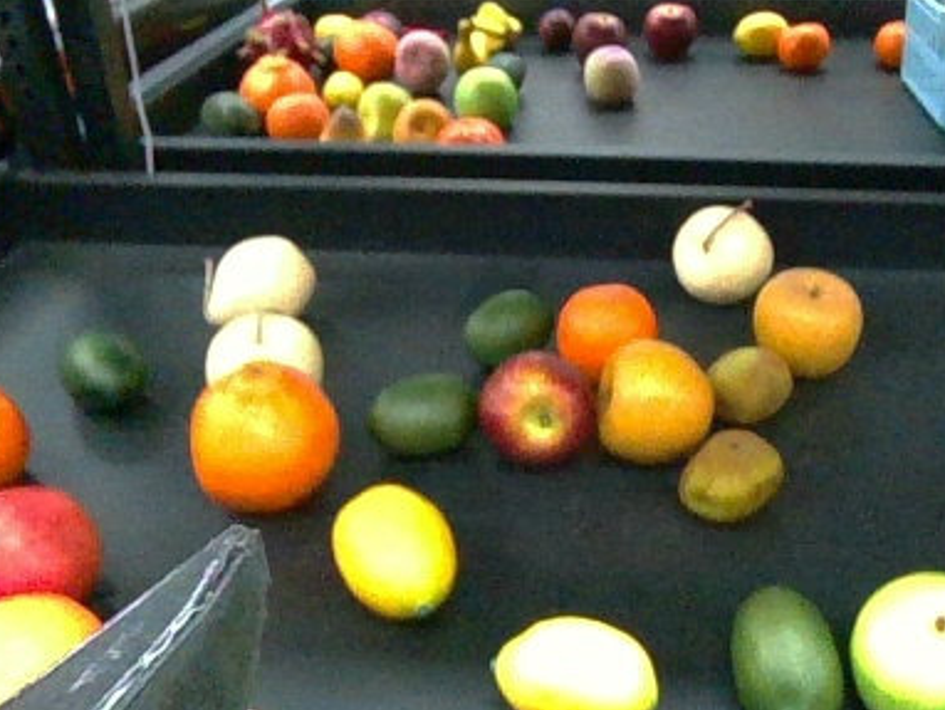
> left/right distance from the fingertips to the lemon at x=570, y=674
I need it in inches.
left: 0.5 inches
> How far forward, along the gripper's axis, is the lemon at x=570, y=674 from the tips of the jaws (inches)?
11.1 inches
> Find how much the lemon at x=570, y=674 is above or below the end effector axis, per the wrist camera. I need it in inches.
down: 13.1 inches
